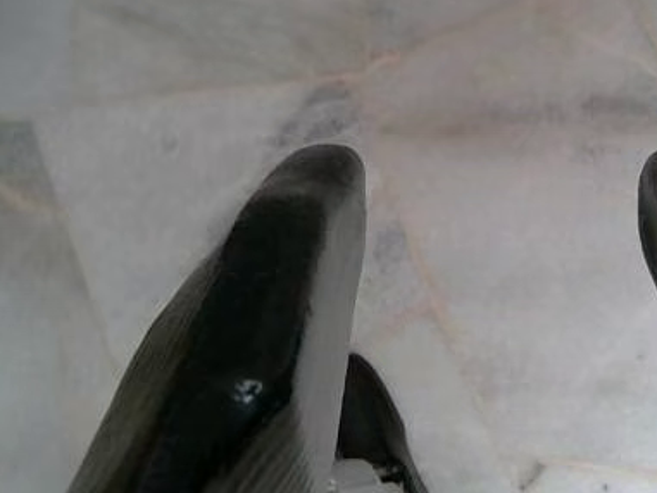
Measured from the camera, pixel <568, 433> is 26.6 in away.
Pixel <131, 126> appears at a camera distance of 29.4 in.
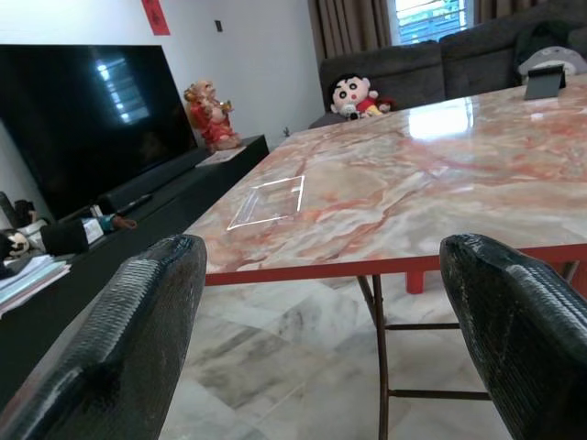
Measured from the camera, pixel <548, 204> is 15.8 in away.
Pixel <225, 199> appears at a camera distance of 28.7 in.
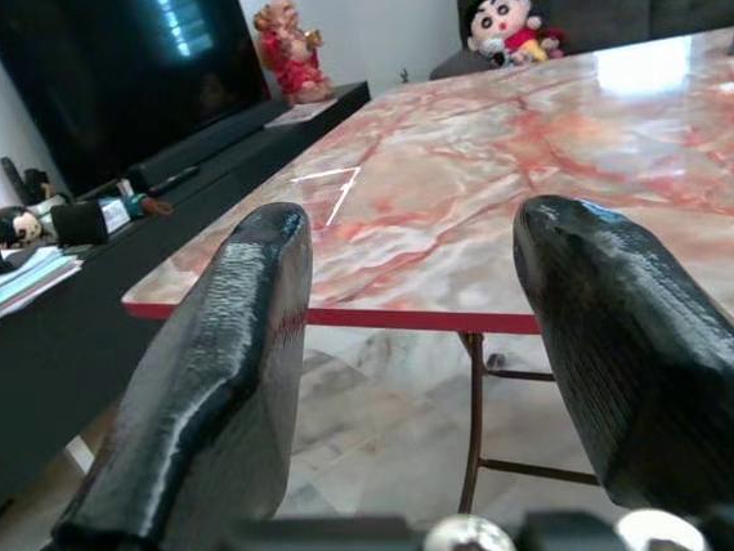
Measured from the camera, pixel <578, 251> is 2.9 in away.
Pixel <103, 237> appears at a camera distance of 47.8 in.
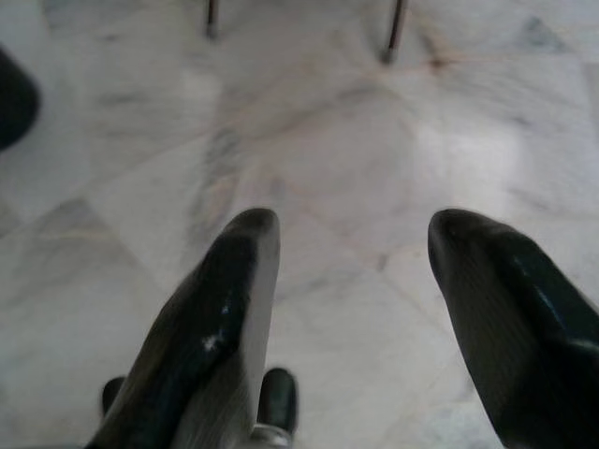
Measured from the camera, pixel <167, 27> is 35.5 in away.
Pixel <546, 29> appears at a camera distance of 36.4 in.
